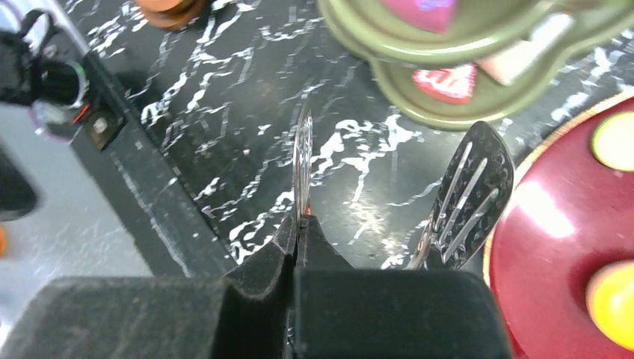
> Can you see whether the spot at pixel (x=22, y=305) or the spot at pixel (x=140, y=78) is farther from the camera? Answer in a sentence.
I'd go with the spot at pixel (x=22, y=305).
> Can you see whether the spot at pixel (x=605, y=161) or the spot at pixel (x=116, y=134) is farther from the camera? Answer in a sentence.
I'd go with the spot at pixel (x=116, y=134).
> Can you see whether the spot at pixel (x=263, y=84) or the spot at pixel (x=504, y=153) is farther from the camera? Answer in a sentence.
I'd go with the spot at pixel (x=263, y=84).
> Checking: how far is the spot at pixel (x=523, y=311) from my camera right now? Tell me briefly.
11.3 in.
